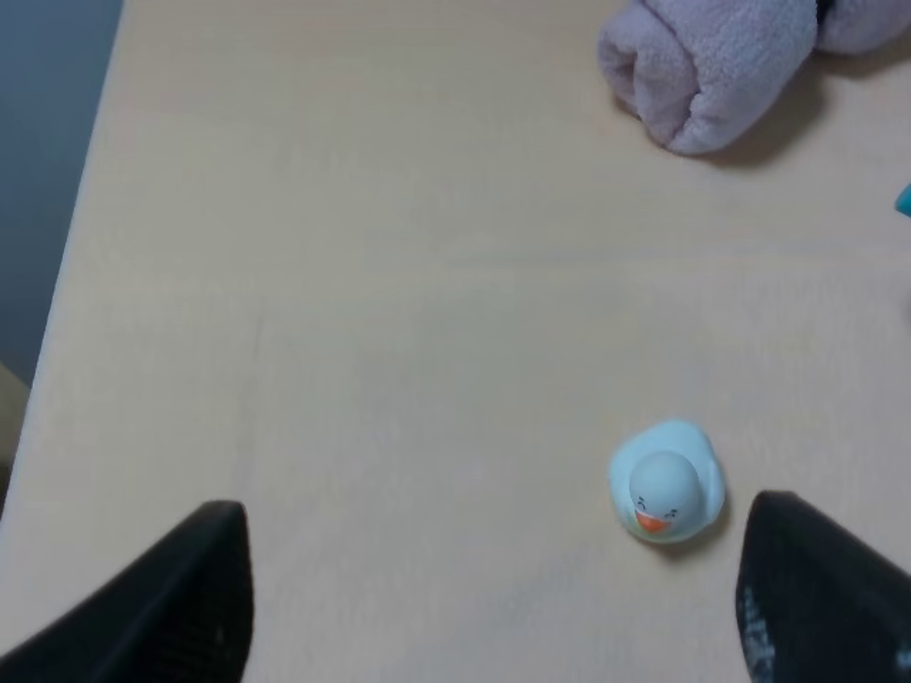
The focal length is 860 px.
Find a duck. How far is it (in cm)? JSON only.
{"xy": [666, 481], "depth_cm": 33.4}
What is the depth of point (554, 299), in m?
0.423
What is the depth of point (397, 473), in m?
0.382
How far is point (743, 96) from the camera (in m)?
0.427
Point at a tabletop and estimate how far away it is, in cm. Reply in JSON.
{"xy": [355, 285], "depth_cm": 43.5}
